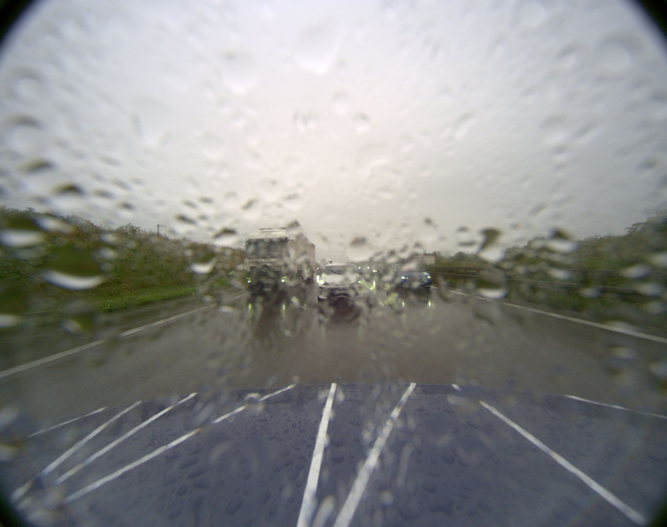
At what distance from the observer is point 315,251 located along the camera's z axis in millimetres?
28781

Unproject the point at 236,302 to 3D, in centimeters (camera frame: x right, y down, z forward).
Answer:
(-465, 174, 1104)

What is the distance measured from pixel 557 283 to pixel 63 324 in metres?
16.1

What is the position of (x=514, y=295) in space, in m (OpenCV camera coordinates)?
(6.96, 1.14, 9.09)

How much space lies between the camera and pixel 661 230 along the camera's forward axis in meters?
29.7

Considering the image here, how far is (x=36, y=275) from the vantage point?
1071 centimetres

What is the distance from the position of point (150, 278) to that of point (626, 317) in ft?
73.6

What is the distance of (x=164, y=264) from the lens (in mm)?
19562

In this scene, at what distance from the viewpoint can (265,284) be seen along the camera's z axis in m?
12.6

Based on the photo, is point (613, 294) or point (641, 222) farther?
point (641, 222)

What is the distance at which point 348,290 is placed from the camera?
907cm

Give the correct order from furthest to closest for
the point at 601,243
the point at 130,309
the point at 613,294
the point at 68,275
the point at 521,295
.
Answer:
the point at 601,243 → the point at 68,275 → the point at 130,309 → the point at 521,295 → the point at 613,294

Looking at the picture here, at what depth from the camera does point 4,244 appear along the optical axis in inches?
419

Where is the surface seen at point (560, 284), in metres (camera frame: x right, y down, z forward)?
(7.50, 0.60, 7.80)

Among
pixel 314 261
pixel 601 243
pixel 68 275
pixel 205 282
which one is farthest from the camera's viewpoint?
pixel 601 243

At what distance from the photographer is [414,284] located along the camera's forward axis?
12.7 m

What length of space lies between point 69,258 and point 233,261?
20363mm

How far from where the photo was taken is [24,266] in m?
10.4

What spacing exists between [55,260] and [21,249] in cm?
113

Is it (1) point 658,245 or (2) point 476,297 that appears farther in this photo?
(1) point 658,245

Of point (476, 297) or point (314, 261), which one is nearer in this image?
point (476, 297)

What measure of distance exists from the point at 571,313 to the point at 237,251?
4212 cm

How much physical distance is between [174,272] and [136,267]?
7.90 ft
